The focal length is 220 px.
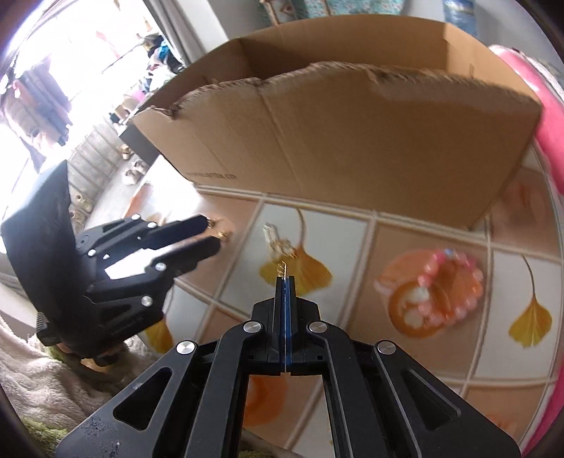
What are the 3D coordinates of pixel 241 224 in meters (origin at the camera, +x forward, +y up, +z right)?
(0.181, 0.005, -0.040)

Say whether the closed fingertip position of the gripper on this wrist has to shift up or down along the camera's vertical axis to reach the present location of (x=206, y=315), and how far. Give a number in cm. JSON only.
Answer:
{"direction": "down", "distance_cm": 2.9}

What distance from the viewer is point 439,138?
65 millimetres

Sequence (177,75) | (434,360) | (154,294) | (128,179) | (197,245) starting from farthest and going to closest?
(128,179)
(177,75)
(197,245)
(154,294)
(434,360)

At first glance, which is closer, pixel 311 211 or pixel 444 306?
pixel 444 306

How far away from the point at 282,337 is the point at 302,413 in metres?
0.074

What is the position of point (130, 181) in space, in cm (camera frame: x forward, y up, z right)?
(135.3, 39.9, -125.6)

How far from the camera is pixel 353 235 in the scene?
144 millimetres

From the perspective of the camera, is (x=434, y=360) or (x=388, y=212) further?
(x=388, y=212)

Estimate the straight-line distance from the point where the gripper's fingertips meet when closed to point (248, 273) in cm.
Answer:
4.2

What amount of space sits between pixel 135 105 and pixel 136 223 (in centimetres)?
161.6

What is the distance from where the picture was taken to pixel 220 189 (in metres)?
0.209

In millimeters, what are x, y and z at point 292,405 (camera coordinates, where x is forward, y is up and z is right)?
(103, -109, 2)

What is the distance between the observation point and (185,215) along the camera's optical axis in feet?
0.700

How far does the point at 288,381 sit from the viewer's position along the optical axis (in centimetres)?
11.2

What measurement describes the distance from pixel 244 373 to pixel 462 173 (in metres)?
0.123

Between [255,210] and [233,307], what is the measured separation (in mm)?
83

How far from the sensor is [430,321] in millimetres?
101

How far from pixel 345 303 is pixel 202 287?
0.112m

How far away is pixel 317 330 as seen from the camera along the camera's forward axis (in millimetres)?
77

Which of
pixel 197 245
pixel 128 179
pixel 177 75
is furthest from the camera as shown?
pixel 128 179

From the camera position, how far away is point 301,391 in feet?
0.350

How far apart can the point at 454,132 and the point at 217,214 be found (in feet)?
0.628

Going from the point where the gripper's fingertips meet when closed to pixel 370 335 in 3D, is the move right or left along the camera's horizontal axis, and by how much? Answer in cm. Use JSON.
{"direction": "right", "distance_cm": 4.8}

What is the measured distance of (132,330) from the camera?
0.323 ft

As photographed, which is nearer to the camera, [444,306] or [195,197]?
[444,306]

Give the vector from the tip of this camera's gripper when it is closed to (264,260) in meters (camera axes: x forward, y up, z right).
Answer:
(0.029, 0.015, -0.018)
